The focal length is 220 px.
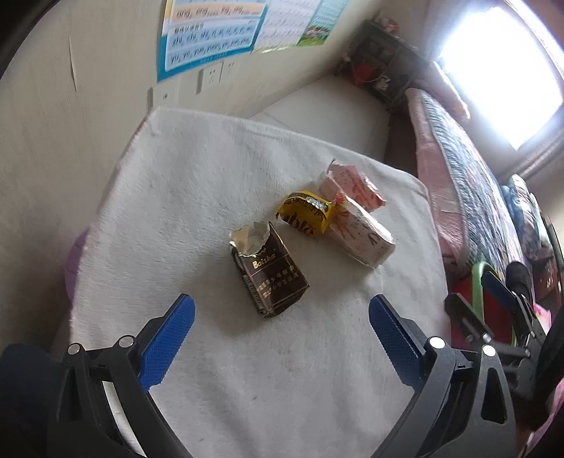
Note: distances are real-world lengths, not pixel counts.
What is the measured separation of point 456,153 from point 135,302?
97.0 centimetres

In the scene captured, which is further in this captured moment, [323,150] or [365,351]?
[323,150]

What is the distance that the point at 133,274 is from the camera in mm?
164

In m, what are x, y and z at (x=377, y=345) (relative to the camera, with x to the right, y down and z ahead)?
(0.116, 0.132, 0.223)

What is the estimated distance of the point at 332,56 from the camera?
1.269 metres

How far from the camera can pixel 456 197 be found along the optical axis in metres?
0.415

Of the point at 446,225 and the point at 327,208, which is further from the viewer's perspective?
the point at 446,225

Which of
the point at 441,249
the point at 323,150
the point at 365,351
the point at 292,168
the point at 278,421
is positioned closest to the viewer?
the point at 278,421

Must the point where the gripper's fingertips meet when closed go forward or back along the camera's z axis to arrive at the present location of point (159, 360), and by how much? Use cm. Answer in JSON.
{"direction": "back", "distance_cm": 6.3}

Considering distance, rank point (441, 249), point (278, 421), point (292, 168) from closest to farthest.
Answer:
1. point (278, 421)
2. point (292, 168)
3. point (441, 249)

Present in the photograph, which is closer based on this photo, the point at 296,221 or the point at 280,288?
the point at 280,288

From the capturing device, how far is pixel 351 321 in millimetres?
225

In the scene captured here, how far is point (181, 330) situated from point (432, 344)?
0.113 metres

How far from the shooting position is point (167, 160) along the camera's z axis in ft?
0.725

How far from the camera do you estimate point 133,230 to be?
0.585 ft

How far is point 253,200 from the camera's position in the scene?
0.241 meters

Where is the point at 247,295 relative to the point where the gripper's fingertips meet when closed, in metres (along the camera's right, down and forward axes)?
(-0.033, 0.020, 0.067)

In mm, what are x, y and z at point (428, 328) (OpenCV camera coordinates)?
(229, 143, 262)

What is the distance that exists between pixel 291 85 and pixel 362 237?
4.166 ft

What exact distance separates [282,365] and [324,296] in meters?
0.086

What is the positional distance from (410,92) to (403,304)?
1837 millimetres

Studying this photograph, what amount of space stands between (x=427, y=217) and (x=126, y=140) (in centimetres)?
69.8

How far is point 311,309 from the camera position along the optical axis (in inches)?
8.45

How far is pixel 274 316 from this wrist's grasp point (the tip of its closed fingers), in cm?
8.0

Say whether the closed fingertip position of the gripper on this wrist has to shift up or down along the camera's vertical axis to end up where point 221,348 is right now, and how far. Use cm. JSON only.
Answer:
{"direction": "down", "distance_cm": 6.4}

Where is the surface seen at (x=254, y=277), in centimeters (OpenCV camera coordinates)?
(-2.4, 3.5, 18.4)

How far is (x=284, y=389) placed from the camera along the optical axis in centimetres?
17.2
